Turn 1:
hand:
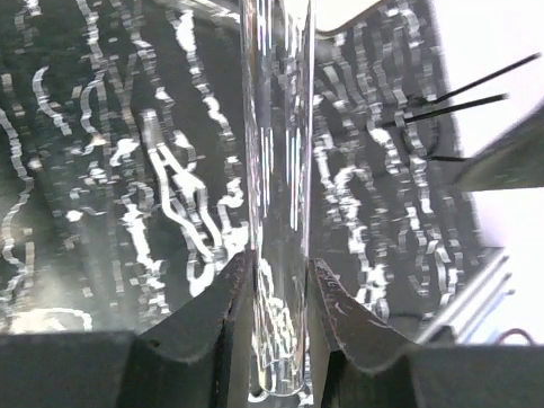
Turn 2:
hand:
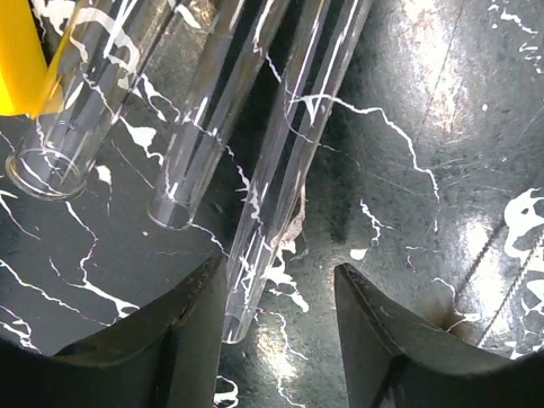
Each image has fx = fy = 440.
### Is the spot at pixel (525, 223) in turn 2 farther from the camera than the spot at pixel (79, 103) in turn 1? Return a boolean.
False

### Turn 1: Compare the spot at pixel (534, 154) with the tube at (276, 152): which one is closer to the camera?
The tube at (276, 152)

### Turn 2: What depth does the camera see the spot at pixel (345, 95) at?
Approx. 4.9 in

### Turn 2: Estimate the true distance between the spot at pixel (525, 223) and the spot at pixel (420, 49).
Approx. 2.8 in

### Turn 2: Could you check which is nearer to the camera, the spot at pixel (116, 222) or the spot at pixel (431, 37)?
The spot at pixel (431, 37)

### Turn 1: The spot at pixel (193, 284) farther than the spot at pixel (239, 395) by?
Approx. 9.1 in

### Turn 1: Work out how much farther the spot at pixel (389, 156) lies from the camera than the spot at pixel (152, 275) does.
Approx. 7.3 in

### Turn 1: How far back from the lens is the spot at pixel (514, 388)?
Approx. 1.2 in

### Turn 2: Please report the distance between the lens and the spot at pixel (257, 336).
Approx. 7.4 in

